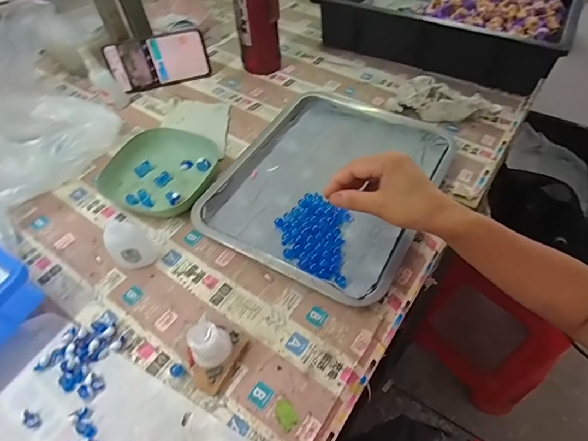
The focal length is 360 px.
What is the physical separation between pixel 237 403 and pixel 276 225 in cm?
21.0

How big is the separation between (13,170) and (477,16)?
79.9 cm

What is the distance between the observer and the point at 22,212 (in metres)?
0.524

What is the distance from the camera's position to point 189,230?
474mm

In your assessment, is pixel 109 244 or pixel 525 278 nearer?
pixel 525 278

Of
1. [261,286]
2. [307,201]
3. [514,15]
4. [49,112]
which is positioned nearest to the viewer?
[261,286]

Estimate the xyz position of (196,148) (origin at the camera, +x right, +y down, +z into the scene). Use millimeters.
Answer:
(-143, -105, 546)

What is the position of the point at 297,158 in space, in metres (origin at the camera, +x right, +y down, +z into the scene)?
(0.006, -0.090, 0.529)

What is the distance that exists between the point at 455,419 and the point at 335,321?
788 mm

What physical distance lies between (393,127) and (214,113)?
0.945 feet

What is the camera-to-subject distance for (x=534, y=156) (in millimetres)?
850

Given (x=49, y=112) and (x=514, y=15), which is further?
(x=514, y=15)

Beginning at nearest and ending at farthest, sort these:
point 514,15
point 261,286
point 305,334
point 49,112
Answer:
point 305,334
point 261,286
point 49,112
point 514,15

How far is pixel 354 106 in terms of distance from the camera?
576 millimetres

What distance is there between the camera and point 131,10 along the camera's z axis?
61.6 centimetres

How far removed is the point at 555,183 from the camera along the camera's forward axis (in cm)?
70.2

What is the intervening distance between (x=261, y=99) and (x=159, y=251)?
32.9cm

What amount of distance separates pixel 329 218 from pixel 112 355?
28.5cm

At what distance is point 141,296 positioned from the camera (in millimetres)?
423

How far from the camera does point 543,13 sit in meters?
0.678

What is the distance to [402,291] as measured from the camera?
402 millimetres

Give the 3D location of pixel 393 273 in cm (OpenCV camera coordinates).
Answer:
(11.1, 6.0, 39.5)

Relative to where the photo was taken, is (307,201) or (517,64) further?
(517,64)
